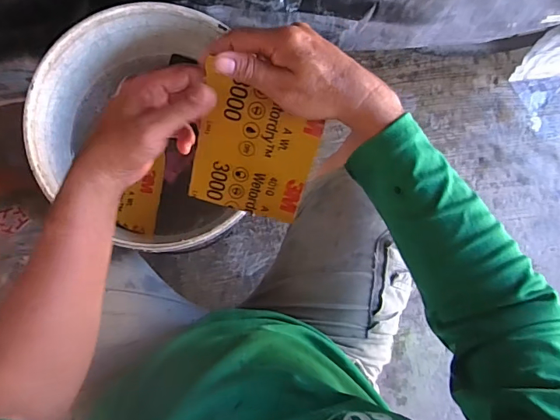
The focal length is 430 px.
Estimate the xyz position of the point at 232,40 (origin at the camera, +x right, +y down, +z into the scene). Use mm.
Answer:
(-40, -143, 370)

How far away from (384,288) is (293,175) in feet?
0.729

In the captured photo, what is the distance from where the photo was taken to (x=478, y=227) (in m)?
0.365

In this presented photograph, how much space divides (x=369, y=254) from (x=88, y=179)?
1.140ft

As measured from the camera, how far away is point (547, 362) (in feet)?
1.023

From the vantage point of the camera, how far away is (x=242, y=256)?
856 mm

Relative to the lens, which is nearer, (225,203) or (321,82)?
(321,82)

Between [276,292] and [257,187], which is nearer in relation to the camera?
[257,187]

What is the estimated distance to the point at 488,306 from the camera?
1.195ft

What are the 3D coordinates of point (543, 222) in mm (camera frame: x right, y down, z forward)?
(572, 26, 955)

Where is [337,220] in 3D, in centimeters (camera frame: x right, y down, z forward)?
(7.7, 1.4, 57.9)

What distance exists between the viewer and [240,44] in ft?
1.213

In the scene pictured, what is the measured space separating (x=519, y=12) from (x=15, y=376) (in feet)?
2.431

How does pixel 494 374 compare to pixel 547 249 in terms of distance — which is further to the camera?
pixel 547 249

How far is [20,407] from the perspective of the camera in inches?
13.44

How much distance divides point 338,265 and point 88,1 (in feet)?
1.493

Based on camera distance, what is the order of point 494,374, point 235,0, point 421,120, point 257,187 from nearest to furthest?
point 494,374
point 257,187
point 235,0
point 421,120

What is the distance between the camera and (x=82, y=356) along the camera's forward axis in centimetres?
38.9

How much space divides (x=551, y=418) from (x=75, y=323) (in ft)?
1.208

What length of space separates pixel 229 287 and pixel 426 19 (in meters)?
0.569

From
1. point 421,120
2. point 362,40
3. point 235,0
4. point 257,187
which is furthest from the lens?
point 421,120

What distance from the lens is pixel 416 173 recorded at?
0.363 meters

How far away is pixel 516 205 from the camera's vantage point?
953mm
